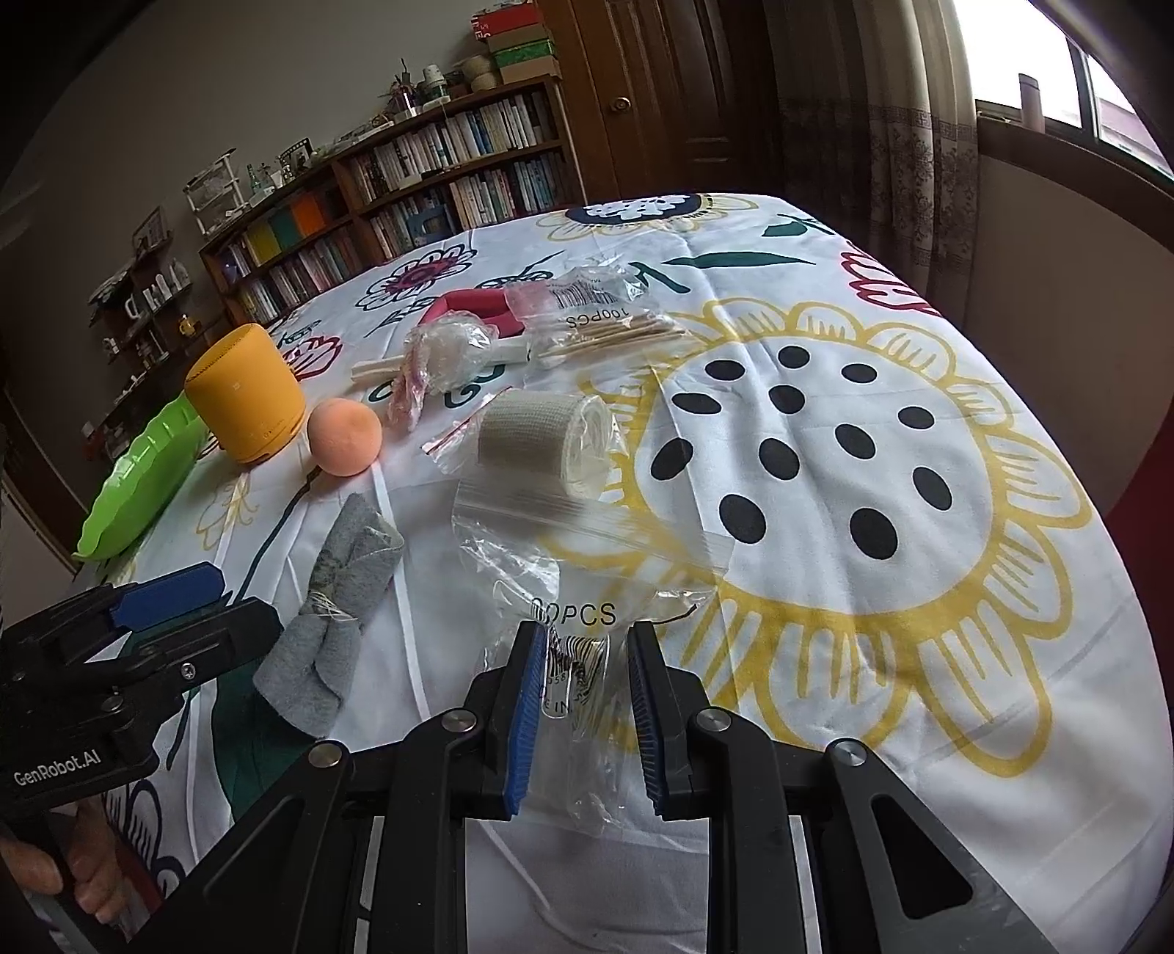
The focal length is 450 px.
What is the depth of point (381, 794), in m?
0.06
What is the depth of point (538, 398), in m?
0.15
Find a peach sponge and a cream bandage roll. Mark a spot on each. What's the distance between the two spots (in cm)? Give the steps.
Peach sponge: at (344, 432), depth ≈ 19.0 cm
Cream bandage roll: at (536, 432), depth ≈ 14.4 cm
Gap in the image plane ≈ 10.0 cm
Depth gap = 19.0 − 14.4 = 4.6 cm
Total distance = √(gap in the image plane² + depth gap²) = √(10.0² + 4.6²) = 11.0 cm
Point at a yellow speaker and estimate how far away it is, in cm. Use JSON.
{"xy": [242, 385], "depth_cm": 20.8}
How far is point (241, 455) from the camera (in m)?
0.23
